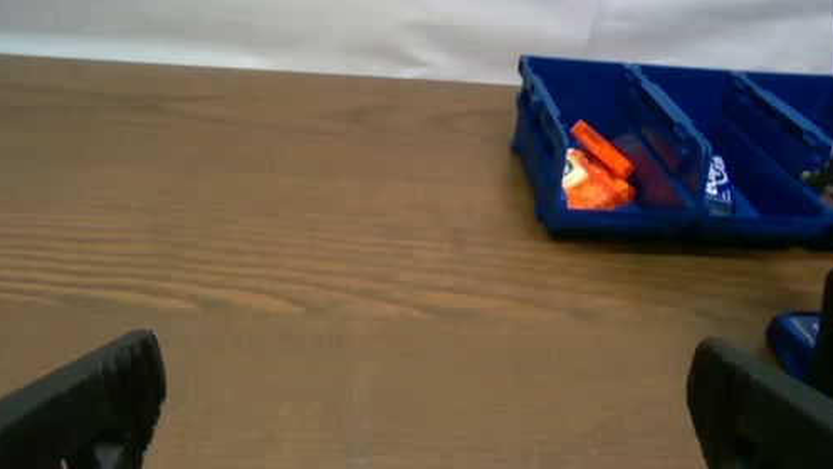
(1) How far is the fingertip position from the orange candies at pixel [595, 167]? (in centimeters) Answer in JSON.
Solution: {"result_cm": 35.5}
(2) How far is the tray at pixel [696, 207] laterally from where the fingertips are? (in centimeters) Answer in JSON. Use signs: + is right.
Solution: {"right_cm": 17.1}
(3) What's the distance from my viewpoint to the tray at pixel [696, 207]? (in centimeters) Answer in JSON.
Solution: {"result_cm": 36.1}
